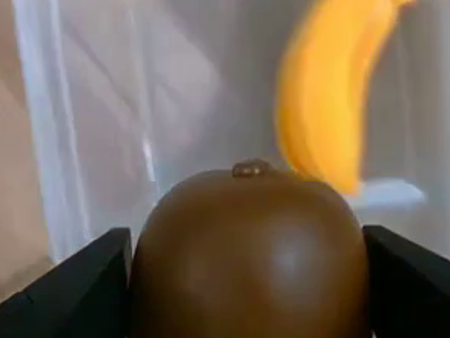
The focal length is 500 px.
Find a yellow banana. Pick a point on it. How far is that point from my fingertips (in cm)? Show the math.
Where the fingertips would meet: pixel (252, 249), depth ≈ 10.9 cm
Yellow banana: pixel (343, 31), depth ≈ 19.8 cm
Ahead = object depth − fingertip depth = 19.8 − 10.9 = 8.9 cm
Right of the fingertips ≈ 4.5 cm
Down from the fingertips ≈ -7.1 cm
Distance = √(ahead² + right² + down²) = √(8.9² + 4.5² + (-7.1)²) = 12.2 cm
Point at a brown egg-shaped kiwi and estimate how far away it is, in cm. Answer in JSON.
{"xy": [251, 268], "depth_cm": 8.1}
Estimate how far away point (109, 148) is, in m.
0.26
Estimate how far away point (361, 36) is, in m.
0.20
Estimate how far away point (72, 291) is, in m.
0.07
